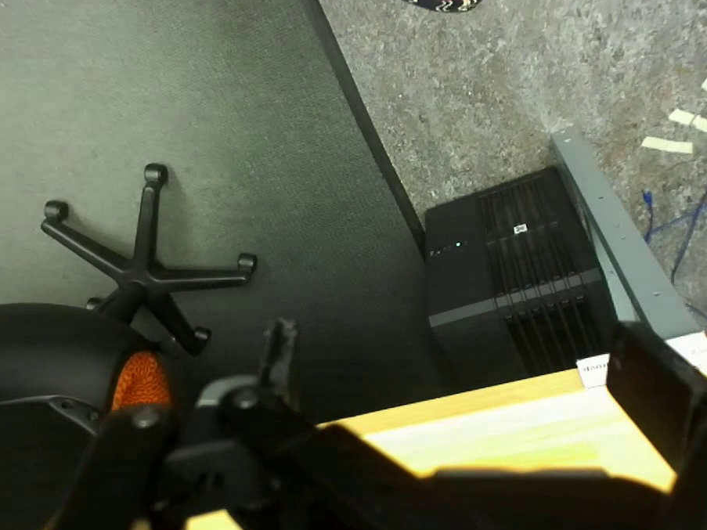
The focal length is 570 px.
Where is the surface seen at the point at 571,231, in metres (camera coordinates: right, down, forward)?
(0.427, -0.066, 1.136)

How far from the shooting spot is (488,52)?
1.251 metres

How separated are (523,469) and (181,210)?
1090 millimetres

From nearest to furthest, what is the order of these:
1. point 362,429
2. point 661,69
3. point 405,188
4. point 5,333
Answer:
point 362,429 → point 5,333 → point 661,69 → point 405,188

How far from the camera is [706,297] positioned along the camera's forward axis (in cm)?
152.8

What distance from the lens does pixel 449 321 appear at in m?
1.100

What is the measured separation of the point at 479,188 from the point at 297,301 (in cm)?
60.0

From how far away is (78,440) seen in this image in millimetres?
932

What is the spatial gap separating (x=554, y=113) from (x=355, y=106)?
44.9 centimetres

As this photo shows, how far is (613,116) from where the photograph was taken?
129.5 centimetres

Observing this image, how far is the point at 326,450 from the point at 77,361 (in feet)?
3.483

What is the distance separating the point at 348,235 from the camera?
1.512m

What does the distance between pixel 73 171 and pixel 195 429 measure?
1574 mm

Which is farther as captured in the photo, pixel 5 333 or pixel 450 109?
pixel 450 109

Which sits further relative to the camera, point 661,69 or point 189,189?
point 189,189

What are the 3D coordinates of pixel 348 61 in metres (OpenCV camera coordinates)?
(-0.011, -0.459, 1.296)

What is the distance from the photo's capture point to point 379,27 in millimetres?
1248

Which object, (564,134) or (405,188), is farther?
(405,188)

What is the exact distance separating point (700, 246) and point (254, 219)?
3.699 feet

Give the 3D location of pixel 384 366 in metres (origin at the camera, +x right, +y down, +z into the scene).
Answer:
(0.094, 0.310, 1.748)

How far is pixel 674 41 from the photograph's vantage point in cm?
119.7

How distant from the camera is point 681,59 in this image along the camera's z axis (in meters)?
1.214

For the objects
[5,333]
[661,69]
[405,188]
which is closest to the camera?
[5,333]
